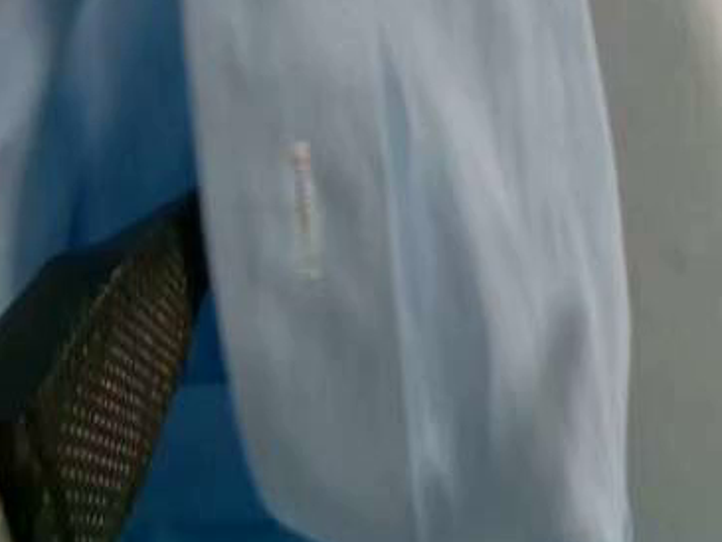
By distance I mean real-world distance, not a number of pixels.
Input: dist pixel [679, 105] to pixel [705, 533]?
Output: ~244 millimeters.
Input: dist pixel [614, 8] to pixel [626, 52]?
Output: ~26 millimeters.
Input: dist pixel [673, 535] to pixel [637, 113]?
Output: ~242 millimeters.
